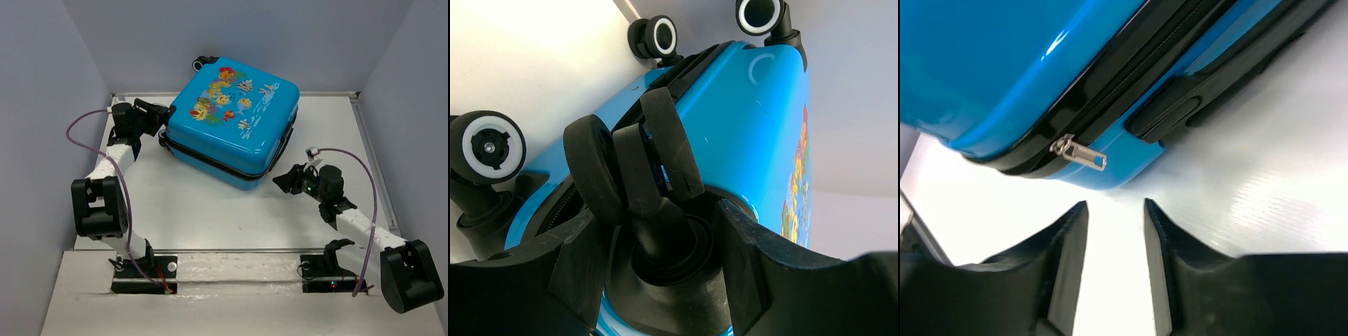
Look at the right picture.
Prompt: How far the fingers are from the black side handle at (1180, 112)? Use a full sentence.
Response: The black side handle at (1180, 112) is located 7 centimeters from the end effector's fingertips.

